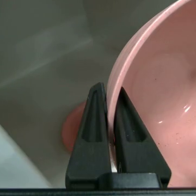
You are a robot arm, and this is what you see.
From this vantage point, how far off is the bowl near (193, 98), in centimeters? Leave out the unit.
16.4
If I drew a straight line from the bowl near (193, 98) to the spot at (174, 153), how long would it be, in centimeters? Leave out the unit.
5.3
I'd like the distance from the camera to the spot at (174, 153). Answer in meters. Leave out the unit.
0.155
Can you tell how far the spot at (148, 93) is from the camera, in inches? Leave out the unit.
6.2
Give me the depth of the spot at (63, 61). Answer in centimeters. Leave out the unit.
56.3
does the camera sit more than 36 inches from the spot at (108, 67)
No.
